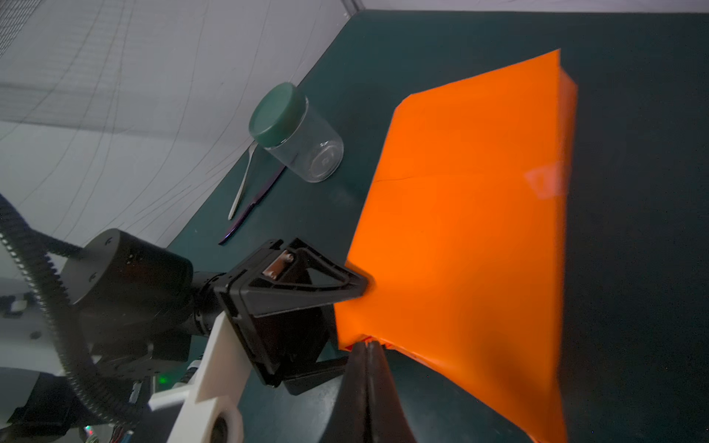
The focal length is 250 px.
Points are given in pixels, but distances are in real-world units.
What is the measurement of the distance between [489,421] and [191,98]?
66.1 centimetres

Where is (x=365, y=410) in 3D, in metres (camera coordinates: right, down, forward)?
(0.002, 0.044, 0.061)

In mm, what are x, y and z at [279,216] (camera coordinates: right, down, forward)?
(-129, -1, 409)

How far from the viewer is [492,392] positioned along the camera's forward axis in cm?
12.2

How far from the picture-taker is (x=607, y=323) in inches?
6.54

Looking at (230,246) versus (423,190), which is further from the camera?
(230,246)

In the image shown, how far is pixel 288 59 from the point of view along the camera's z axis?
57.4 cm

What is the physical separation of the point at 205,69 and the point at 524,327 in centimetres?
63.9

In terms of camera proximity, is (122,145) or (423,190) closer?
(423,190)

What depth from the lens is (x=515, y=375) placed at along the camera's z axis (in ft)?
0.40

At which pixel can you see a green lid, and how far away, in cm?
(276, 115), 29.8 cm

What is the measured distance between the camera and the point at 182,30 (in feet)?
1.50

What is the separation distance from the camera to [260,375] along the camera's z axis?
163mm

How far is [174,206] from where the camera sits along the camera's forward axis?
0.60 metres

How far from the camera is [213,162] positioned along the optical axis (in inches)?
23.29

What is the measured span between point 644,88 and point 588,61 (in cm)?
5.8

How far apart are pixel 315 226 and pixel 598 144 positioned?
0.31 meters

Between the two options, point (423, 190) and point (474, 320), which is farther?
point (423, 190)
